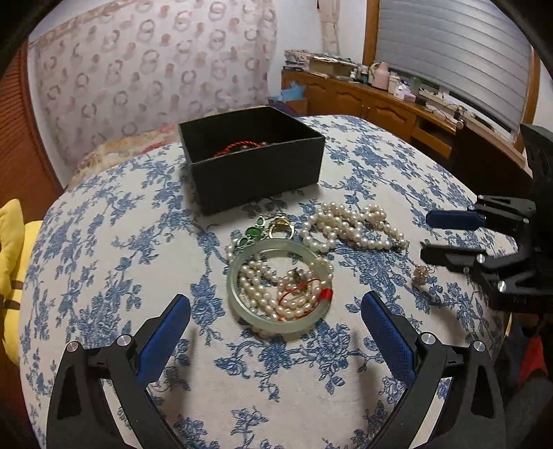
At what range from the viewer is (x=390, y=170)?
0.868ft

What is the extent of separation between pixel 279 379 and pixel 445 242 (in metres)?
0.21

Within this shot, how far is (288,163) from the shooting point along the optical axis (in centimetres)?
18.9

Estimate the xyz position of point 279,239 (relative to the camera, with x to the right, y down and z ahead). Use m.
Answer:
(0.003, 0.003, 0.165)

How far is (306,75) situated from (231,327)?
209.9 cm

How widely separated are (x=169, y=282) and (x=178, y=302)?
54 mm

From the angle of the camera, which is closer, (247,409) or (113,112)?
(247,409)

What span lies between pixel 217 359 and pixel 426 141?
54.97 inches

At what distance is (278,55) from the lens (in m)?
1.62

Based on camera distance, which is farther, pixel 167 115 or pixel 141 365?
pixel 167 115

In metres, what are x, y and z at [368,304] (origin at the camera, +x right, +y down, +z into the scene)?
(0.049, 0.037, 0.102)

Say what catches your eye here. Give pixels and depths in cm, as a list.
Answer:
- blue-flowered white cloth (103,248): 16.1 cm
- low wooden cabinet (376,104): 113.4 cm

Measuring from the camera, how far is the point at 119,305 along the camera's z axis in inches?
4.96

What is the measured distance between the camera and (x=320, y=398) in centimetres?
9.5

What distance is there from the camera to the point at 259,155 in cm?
16.9

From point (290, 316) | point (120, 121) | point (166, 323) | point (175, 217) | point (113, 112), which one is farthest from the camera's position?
point (120, 121)

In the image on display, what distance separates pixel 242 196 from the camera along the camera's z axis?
19.3 centimetres

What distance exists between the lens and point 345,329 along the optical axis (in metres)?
0.12
